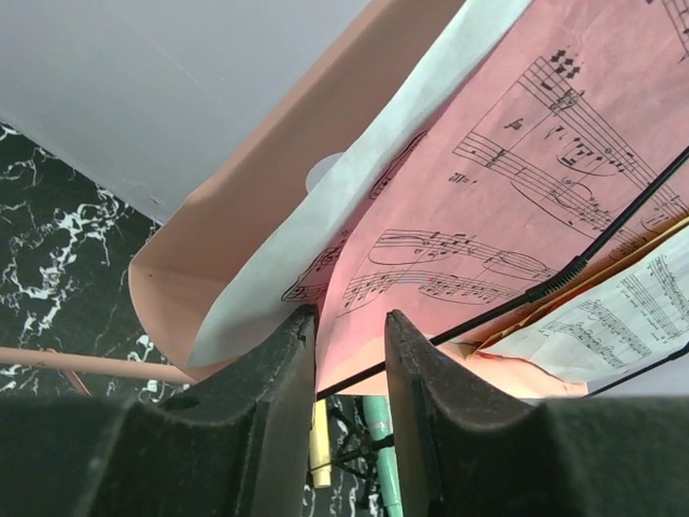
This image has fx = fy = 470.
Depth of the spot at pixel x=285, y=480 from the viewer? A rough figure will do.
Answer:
3 inches.
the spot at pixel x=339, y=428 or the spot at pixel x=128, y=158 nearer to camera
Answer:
The spot at pixel x=128, y=158.
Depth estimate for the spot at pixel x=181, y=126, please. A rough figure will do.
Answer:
25 inches.
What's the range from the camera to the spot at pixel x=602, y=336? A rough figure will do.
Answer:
12 inches.
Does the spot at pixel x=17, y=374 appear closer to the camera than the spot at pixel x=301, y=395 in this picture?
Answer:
No.
